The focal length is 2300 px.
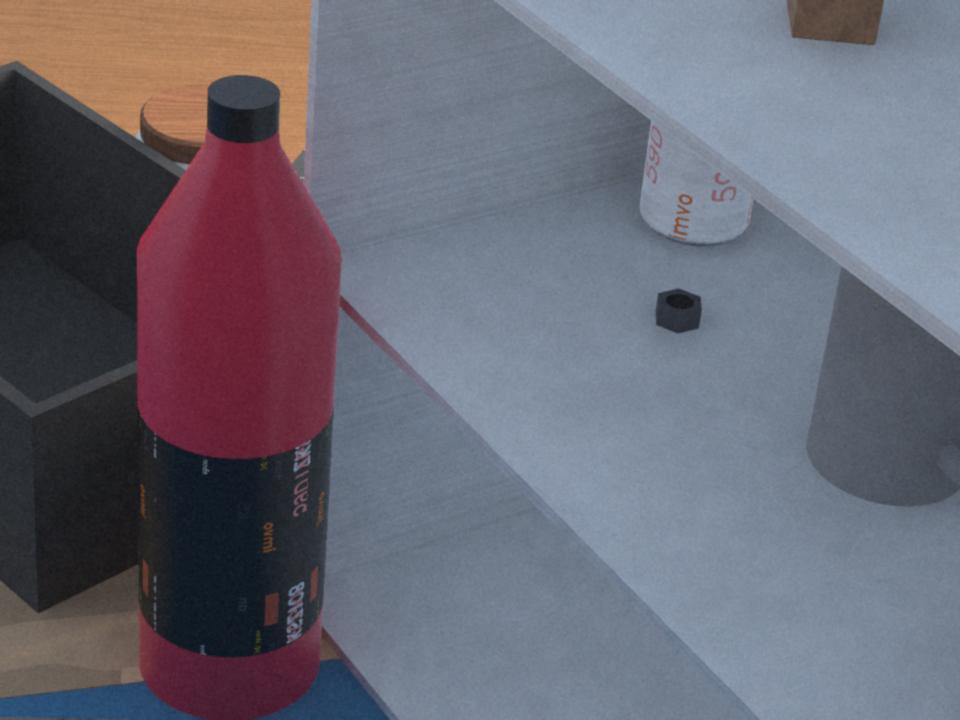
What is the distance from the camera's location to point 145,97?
11.092 feet

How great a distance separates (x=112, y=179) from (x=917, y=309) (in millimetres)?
717

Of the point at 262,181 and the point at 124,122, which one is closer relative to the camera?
the point at 262,181

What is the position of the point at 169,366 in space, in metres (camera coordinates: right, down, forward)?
(-0.133, 0.003, 0.984)

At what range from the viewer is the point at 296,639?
1.08 m

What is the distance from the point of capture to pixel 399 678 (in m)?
1.11

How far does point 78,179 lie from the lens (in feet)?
4.41

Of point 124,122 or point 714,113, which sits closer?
point 714,113

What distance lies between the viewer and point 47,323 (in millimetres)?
1346

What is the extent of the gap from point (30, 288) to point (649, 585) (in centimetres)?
61.1

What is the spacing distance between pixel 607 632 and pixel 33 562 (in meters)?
0.29

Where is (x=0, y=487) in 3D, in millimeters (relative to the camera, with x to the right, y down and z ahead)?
(-233, 62, 1121)

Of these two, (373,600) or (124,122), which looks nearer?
(373,600)

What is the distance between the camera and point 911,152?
77.1 centimetres

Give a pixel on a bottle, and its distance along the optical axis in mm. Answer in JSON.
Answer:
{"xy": [235, 420], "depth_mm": 990}

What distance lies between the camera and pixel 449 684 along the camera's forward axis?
111.2 centimetres

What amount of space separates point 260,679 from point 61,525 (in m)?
0.13

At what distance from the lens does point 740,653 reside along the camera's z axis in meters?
0.85
